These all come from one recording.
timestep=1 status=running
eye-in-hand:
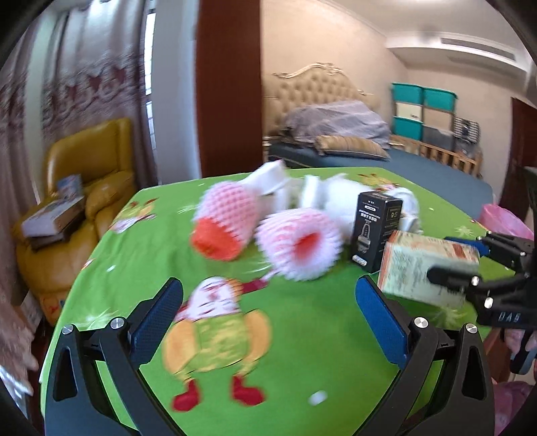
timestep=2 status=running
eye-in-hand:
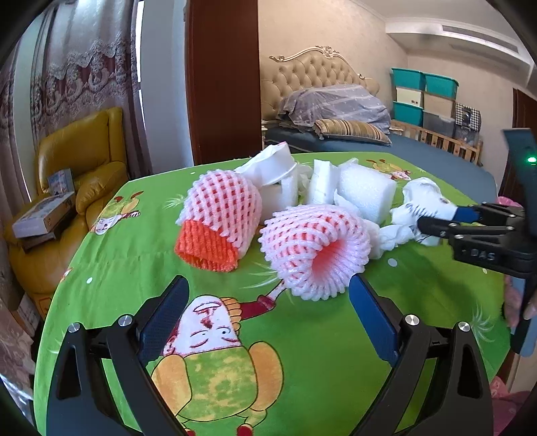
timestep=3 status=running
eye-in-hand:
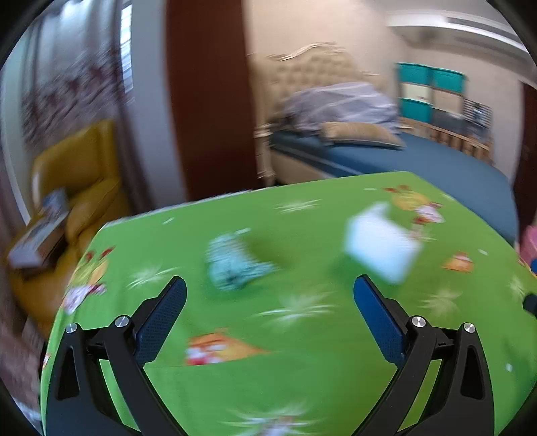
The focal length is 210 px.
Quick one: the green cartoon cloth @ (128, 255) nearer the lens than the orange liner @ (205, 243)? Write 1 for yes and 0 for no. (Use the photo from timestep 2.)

0

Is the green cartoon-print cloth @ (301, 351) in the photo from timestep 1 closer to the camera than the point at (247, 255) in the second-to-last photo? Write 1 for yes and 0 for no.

1

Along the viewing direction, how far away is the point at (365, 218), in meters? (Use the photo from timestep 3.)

~0.226 m

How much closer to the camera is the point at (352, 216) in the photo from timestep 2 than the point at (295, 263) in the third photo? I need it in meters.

0.093 m

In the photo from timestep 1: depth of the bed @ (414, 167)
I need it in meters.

~1.278 m

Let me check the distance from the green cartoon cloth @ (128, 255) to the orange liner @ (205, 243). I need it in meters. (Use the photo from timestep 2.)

~0.137 m

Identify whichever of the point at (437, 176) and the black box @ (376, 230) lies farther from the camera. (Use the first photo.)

the point at (437, 176)

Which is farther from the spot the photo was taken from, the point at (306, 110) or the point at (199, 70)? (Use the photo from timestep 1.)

the point at (306, 110)

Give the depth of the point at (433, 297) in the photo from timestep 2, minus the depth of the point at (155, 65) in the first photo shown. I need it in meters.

-0.837 m

